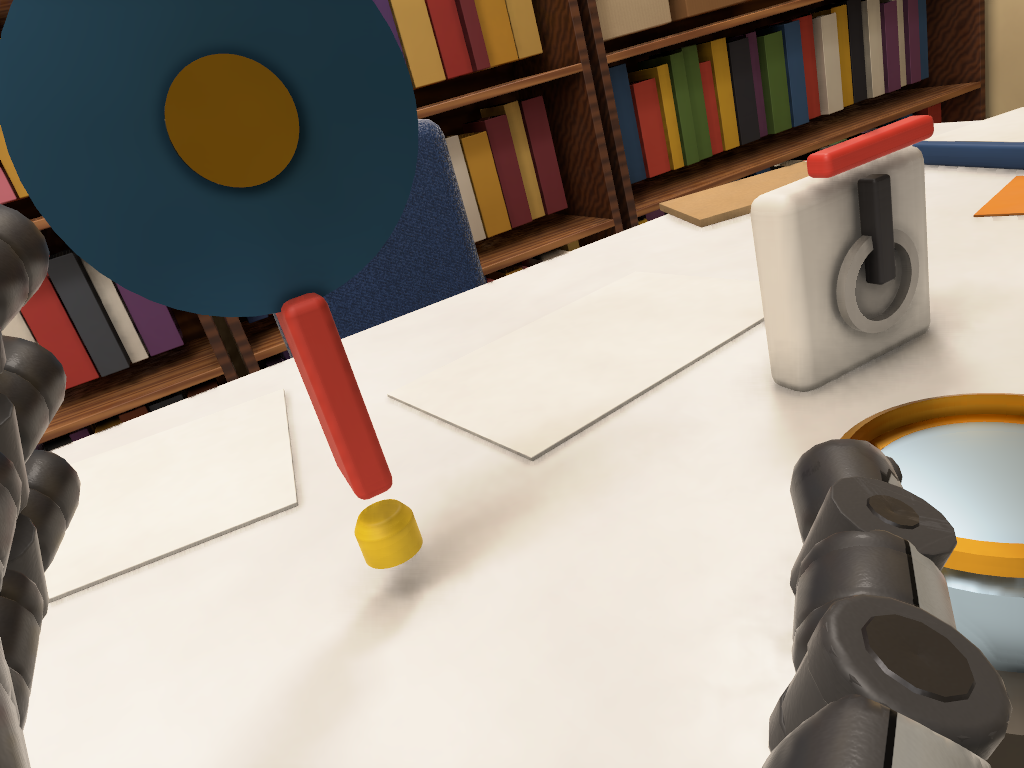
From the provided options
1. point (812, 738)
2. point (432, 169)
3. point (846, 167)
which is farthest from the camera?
point (432, 169)

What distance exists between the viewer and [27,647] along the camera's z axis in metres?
0.104

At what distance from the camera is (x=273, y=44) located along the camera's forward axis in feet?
1.108

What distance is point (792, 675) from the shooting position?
1.045 ft

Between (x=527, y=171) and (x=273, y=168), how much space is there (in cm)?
196.3

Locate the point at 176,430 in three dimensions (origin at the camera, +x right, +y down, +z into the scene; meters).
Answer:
(-0.371, 0.051, 0.813)

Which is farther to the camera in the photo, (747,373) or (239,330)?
(239,330)

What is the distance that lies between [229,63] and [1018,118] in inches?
43.05

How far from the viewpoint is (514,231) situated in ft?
8.045

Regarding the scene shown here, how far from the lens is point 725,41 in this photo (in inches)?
94.09

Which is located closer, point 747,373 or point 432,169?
point 747,373

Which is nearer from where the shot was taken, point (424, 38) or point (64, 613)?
point (64, 613)

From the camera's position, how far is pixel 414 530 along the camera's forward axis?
433 millimetres

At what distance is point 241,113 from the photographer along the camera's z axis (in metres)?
0.327

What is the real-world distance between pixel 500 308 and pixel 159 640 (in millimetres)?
573

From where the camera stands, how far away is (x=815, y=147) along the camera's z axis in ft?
8.197

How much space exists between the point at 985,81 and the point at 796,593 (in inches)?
134.25

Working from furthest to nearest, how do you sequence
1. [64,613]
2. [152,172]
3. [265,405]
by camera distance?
[265,405] → [64,613] → [152,172]

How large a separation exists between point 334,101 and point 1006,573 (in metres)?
0.338

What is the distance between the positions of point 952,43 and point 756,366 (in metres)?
2.942

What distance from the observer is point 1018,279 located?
62.0 centimetres

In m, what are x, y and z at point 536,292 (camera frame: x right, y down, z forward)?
(0.032, -0.119, 0.956)

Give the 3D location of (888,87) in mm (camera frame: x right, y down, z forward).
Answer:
(1395, -1098, 2722)
